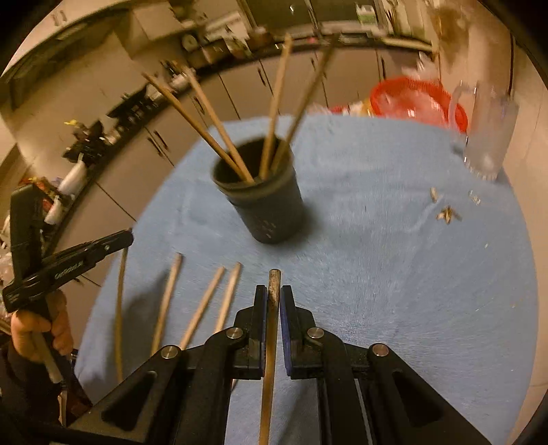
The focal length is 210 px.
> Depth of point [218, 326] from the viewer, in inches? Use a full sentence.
The distance from the camera to point [218, 326] is 8.2 inches.
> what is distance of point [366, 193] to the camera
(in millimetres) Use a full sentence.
The distance between the lens and point [366, 193] is 249 millimetres.
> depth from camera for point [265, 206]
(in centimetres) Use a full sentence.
Point [265, 206] has a depth from the camera of 19.6 centimetres.
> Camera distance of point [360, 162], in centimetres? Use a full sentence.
From the viewpoint of this photo, point [360, 162] is 28.1 centimetres away.
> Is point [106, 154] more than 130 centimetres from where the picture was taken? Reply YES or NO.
NO.
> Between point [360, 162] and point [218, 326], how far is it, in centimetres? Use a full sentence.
The vector from point [218, 326] to point [360, 162] has a length of 29.2 centimetres.
